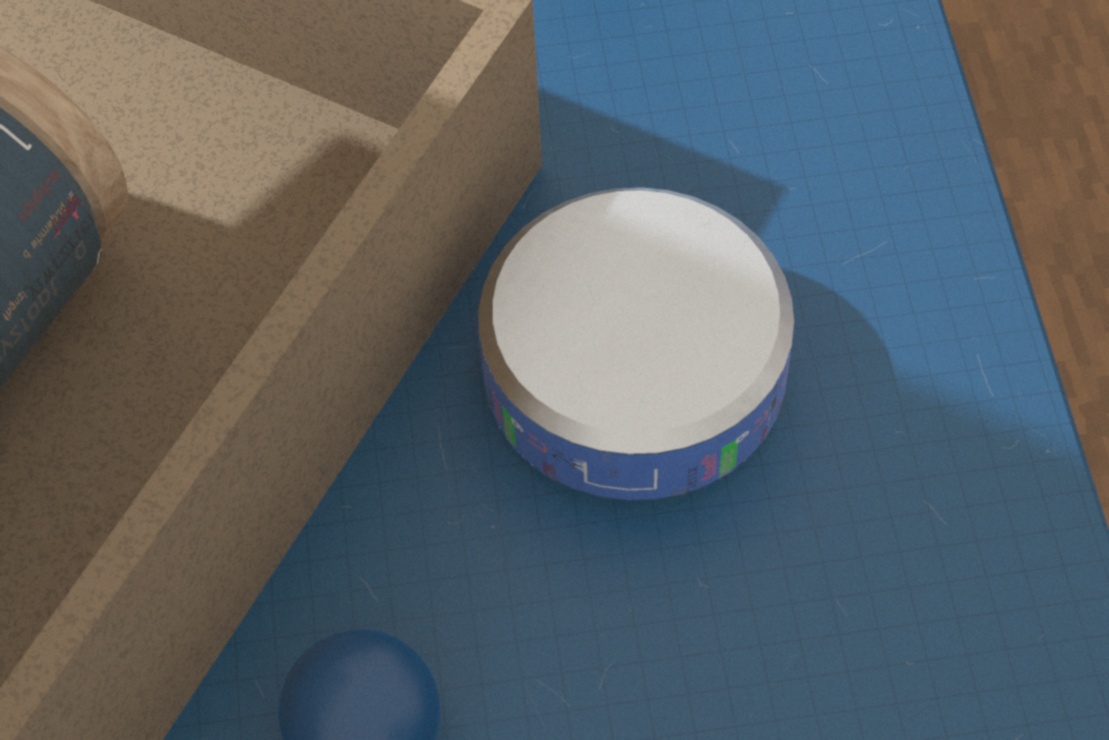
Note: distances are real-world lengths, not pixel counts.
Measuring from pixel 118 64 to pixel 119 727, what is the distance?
0.232 meters

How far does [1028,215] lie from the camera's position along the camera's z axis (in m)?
1.661

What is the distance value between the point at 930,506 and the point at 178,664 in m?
0.204

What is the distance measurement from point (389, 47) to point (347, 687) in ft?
0.641

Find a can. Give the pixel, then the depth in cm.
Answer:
(635, 343), 52.1 cm

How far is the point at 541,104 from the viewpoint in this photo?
0.607 meters

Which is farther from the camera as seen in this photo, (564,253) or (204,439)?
(564,253)

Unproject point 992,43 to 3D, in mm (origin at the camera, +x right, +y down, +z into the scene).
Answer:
(392, -292, 1758)

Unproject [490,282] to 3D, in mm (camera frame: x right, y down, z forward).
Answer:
(-17, -24, 534)

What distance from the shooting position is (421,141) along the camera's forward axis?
19.96 inches

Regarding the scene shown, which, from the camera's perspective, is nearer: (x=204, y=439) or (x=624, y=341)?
(x=204, y=439)

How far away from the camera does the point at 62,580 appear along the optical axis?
20.67 inches

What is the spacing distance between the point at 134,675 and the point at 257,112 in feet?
0.666

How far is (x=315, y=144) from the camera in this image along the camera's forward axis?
0.598 m

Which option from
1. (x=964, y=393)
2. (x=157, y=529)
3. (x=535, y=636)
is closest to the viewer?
(x=157, y=529)

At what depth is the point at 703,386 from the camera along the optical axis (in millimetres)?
513

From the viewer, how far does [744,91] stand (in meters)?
0.608

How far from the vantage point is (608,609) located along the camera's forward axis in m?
0.520
